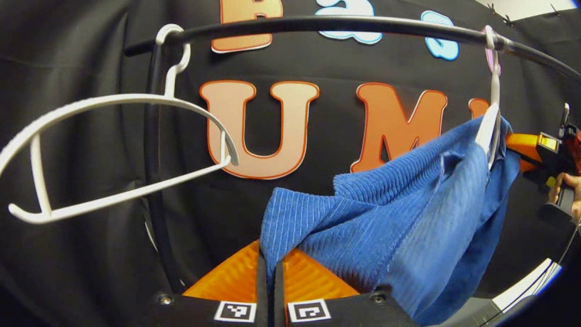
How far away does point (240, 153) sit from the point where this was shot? 24.3 in
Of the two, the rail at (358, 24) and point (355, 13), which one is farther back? point (355, 13)
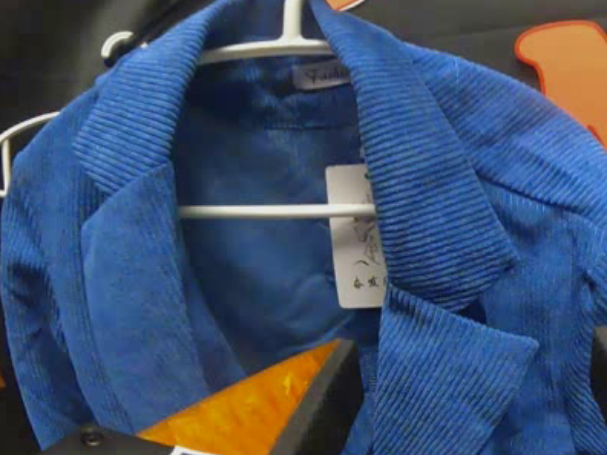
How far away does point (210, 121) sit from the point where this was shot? 11.4 in
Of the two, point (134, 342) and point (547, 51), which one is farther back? point (547, 51)
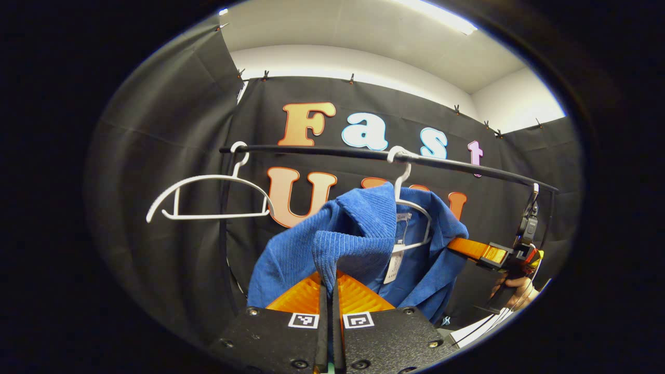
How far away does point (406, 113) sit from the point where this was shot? 28.8 in
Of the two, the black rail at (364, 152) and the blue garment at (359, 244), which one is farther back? the black rail
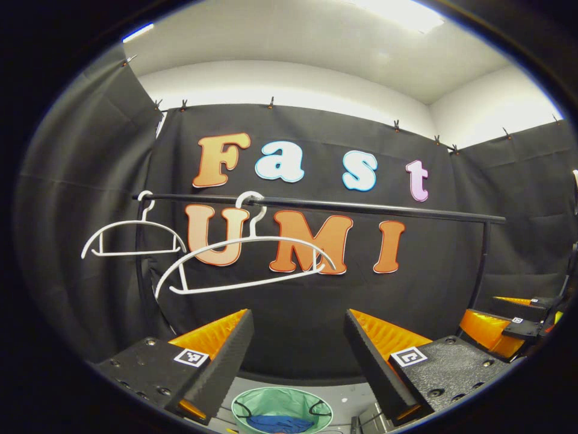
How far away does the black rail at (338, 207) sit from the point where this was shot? 12.0 in
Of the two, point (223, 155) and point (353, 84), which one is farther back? point (353, 84)
